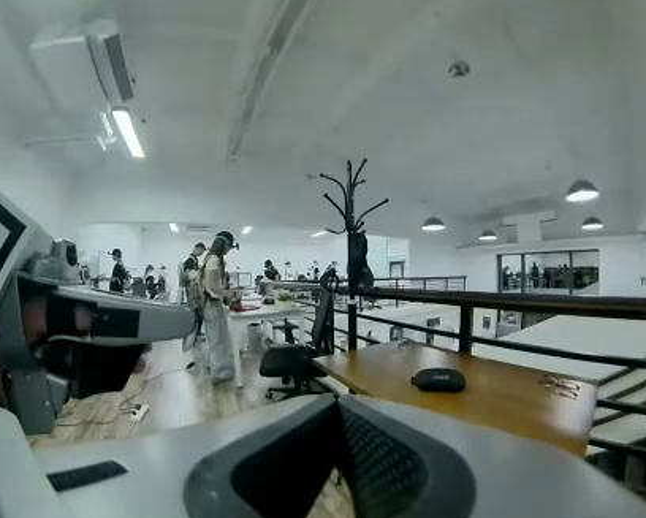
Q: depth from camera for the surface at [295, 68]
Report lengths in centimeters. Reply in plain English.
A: Looking through the camera, the surface at [295, 68] is about 250.8 cm away.
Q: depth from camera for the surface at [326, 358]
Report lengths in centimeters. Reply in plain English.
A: Looking through the camera, the surface at [326, 358] is about 105.1 cm away.
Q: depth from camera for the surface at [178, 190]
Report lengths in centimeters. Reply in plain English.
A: Looking through the camera, the surface at [178, 190] is about 424.0 cm away.
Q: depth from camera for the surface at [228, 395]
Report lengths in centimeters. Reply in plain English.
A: Looking through the camera, the surface at [228, 395] is about 201.8 cm away.
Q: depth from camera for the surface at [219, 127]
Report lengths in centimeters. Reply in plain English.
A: Looking through the camera, the surface at [219, 127] is about 342.6 cm away.
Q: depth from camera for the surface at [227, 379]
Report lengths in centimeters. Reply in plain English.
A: Looking through the camera, the surface at [227, 379] is about 238.9 cm away.
